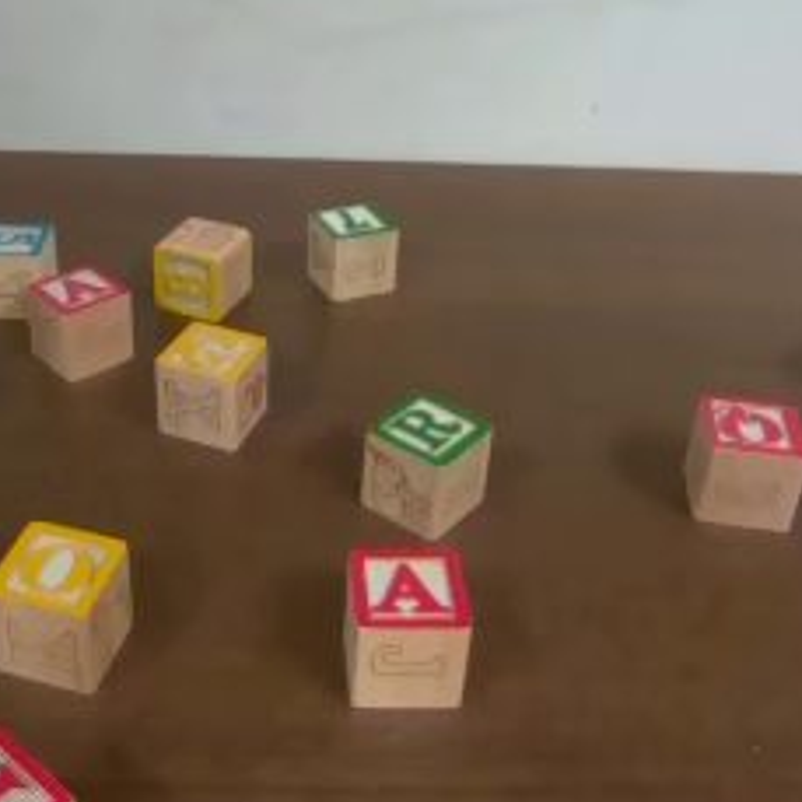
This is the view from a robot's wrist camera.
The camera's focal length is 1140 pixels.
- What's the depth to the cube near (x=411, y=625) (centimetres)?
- 29.2cm
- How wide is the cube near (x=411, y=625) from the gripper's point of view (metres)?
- 0.031m
